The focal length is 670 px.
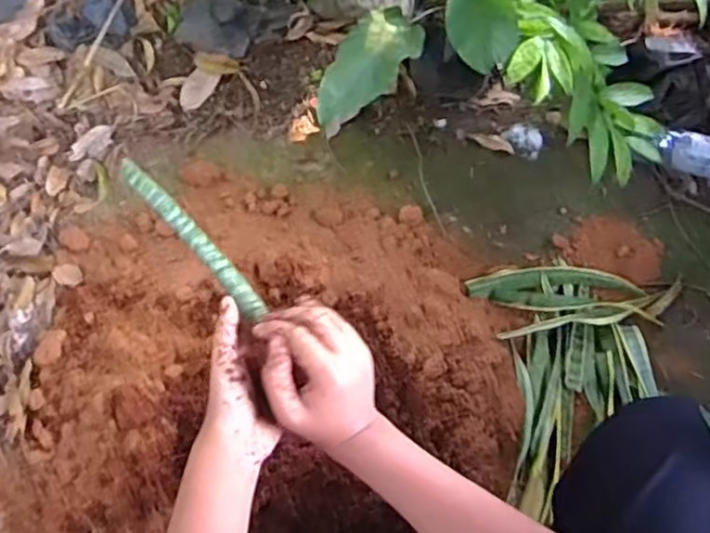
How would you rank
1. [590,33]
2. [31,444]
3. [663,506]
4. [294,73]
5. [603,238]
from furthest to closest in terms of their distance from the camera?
1. [294,73]
2. [603,238]
3. [590,33]
4. [31,444]
5. [663,506]

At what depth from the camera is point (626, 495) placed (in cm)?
55.7

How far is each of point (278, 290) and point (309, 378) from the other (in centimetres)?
47.0

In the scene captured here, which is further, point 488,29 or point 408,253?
point 408,253

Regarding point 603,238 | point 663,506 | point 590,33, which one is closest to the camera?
point 663,506

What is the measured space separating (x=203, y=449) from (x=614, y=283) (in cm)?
78.8

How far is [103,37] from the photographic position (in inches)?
48.50

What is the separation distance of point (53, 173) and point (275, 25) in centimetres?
49.2

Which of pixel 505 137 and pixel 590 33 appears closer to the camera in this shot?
pixel 590 33

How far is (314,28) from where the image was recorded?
4.247 feet

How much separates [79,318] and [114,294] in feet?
0.20

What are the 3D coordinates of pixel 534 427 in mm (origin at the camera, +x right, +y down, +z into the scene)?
(252, 227, 939)

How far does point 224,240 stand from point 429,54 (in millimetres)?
537

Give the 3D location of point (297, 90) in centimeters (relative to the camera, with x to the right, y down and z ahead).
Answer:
(-10.9, -33.2, 125.6)

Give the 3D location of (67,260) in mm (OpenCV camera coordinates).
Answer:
(-472, -10, 1086)

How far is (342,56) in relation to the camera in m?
0.99

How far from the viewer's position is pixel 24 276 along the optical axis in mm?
1069

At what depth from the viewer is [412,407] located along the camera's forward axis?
90.9cm

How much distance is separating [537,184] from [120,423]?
796mm

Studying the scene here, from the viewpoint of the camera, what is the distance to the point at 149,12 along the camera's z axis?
1278 millimetres

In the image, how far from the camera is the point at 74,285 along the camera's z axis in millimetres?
1061

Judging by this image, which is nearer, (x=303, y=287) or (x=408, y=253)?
(x=303, y=287)

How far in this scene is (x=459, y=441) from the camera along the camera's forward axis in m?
0.90
